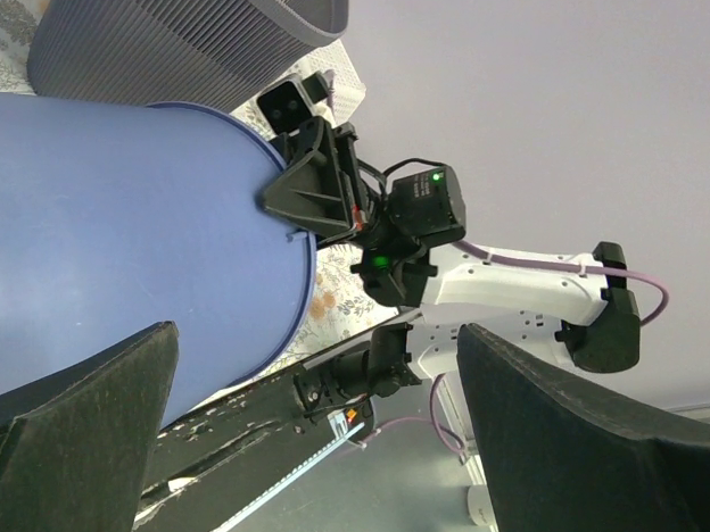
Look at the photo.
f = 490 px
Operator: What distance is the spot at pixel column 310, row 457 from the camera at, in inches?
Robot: approx. 25.9 in
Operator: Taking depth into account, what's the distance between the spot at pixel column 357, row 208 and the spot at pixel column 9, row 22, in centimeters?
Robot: approx. 48.5 cm
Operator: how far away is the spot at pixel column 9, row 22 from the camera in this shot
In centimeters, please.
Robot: approx. 53.4 cm
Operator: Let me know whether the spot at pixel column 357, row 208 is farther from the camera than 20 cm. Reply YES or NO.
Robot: YES
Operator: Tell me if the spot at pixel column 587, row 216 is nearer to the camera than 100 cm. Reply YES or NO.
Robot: YES
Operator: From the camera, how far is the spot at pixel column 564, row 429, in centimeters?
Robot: approx. 8.7 cm
